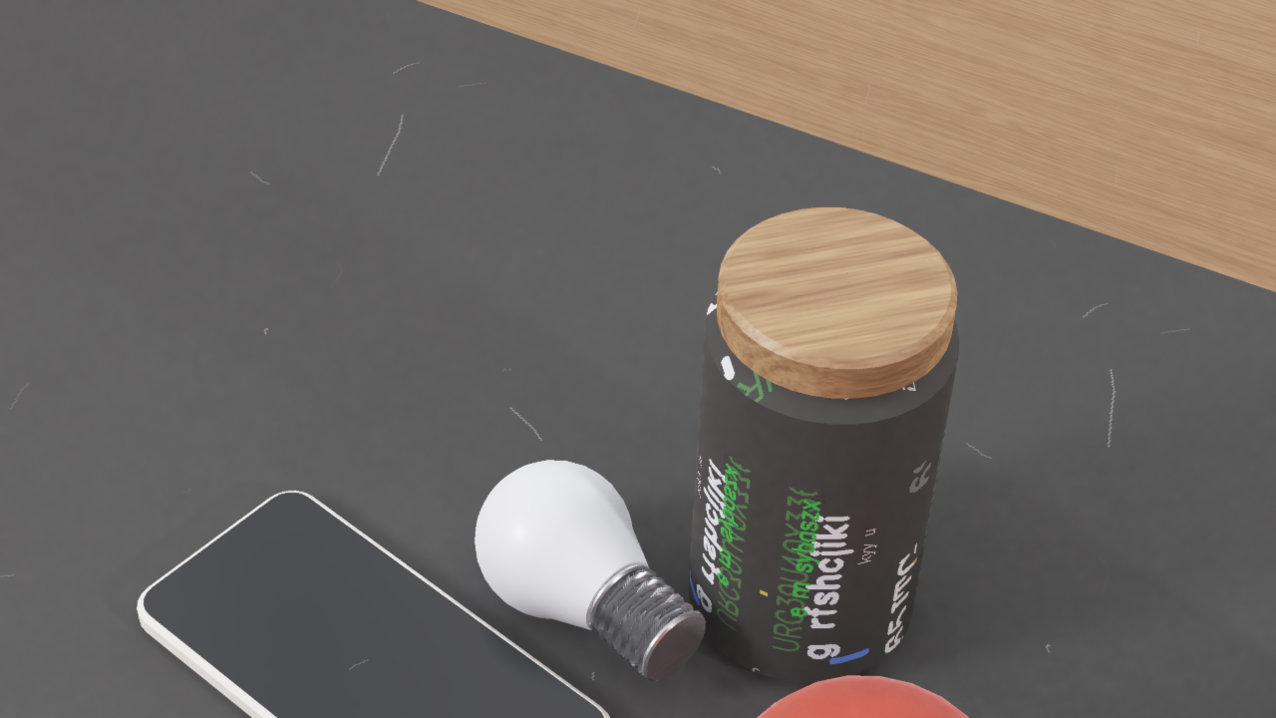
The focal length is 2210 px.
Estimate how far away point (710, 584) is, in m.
0.666
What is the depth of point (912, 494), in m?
0.627
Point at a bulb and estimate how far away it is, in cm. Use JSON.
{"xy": [582, 564], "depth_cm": 66.0}
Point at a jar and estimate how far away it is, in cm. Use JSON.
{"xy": [819, 440], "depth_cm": 59.7}
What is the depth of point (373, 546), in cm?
70.3
